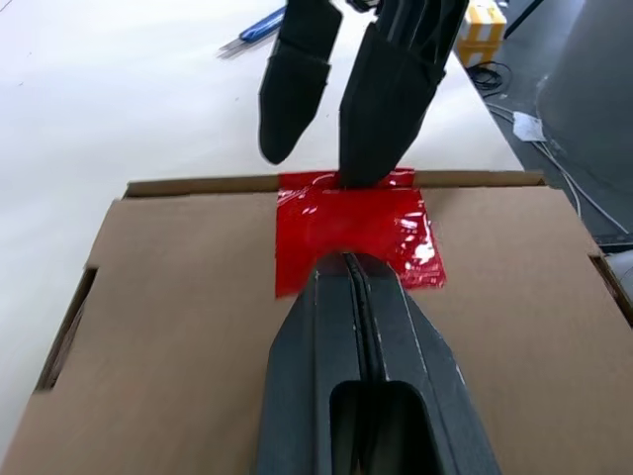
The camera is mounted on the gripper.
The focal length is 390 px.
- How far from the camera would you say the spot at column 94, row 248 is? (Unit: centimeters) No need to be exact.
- 11 centimeters.
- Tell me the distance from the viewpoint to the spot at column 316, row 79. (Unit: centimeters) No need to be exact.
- 16 centimeters.
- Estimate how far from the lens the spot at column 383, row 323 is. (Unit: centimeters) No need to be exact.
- 7 centimeters.
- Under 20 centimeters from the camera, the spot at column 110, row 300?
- Yes.
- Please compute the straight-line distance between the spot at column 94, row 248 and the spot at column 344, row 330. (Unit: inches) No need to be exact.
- 3 inches.
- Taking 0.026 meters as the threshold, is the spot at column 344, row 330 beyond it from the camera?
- Yes.
